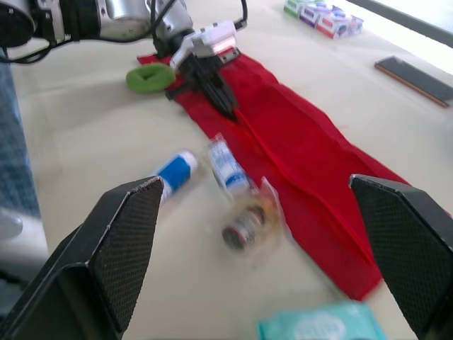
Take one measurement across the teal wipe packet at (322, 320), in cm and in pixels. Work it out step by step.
Physical size ≈ 9.2 cm
Opposite edges: (262, 320), (376, 320)
Size in the image = 376 − 262 = 114 px
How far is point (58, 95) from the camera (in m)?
0.40
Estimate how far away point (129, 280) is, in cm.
7.1
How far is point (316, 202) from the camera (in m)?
0.30
